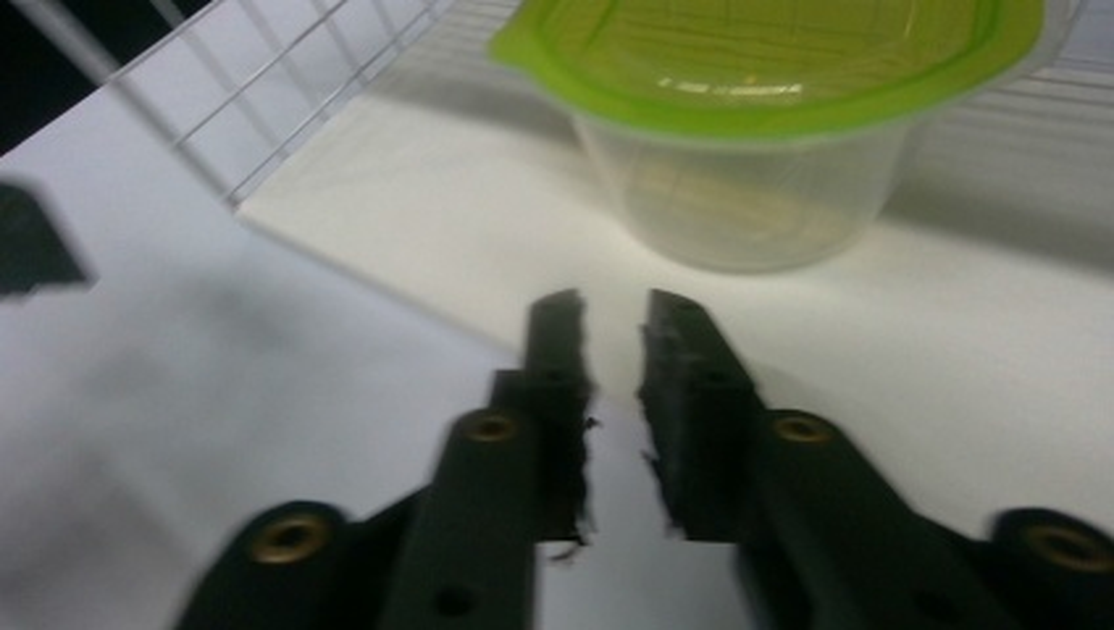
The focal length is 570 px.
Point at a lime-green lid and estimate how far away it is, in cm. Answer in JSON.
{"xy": [713, 69], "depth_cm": 20.4}
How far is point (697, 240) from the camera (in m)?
0.163
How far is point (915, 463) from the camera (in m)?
0.120
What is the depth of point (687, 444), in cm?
7.9
